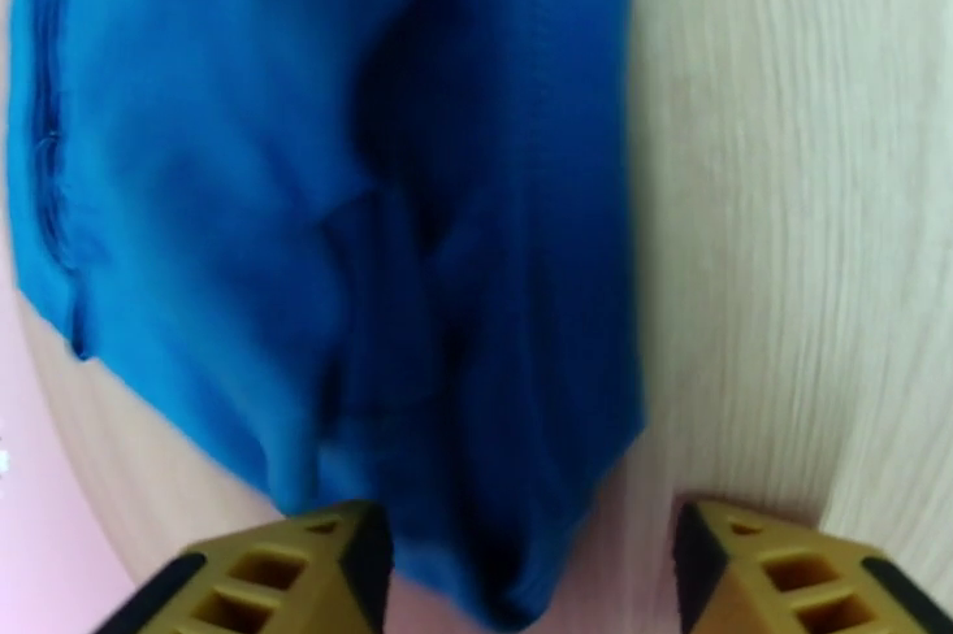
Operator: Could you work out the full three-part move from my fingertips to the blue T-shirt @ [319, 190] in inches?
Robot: 1.6 inches to the left, 2.0 inches up and 1.3 inches forward, relative to the hand.
